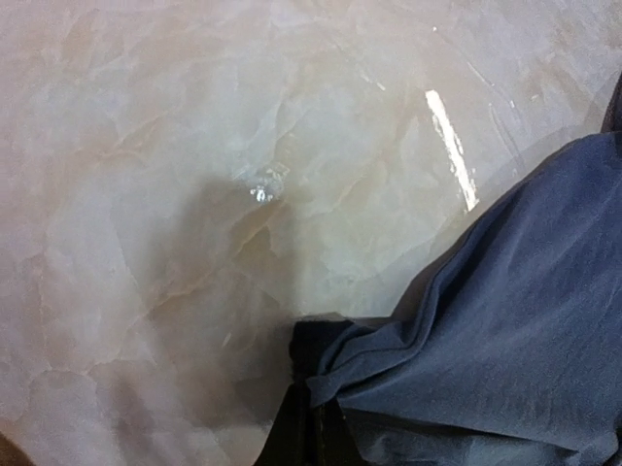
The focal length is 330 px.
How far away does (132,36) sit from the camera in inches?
3.72

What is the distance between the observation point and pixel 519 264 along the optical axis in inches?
4.36

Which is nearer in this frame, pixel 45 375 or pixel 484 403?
pixel 45 375

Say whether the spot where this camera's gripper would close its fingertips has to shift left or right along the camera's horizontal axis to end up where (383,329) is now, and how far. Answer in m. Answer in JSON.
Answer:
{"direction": "right", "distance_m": 0.024}

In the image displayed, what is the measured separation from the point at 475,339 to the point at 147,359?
11.8 cm

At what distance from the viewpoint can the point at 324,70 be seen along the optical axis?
10.7 cm

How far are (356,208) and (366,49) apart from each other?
0.061 metres

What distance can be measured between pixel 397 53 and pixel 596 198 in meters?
0.115

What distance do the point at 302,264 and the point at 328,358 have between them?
31mm

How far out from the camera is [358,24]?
0.359 ft

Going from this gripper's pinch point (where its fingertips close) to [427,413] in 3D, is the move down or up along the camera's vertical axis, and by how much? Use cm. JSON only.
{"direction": "down", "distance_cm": 1.8}

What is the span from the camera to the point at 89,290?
0.094m

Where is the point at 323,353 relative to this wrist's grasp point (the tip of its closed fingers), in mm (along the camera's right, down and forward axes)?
(4, -14, 3)

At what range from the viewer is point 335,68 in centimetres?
10.8

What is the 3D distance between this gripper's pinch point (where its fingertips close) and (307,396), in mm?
19

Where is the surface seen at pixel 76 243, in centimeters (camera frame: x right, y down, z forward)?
(-7.8, 0.5, 9.3)

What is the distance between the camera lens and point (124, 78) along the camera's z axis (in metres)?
0.095

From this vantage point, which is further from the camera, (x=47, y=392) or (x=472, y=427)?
(x=472, y=427)

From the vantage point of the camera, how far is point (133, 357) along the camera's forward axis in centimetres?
9.6

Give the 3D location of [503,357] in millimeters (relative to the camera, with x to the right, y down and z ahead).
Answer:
(80, 53, 111)

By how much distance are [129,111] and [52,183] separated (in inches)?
1.48

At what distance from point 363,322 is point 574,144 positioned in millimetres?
141

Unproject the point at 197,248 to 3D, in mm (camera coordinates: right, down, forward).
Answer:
(-35, 6, 101)

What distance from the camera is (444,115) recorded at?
116 mm
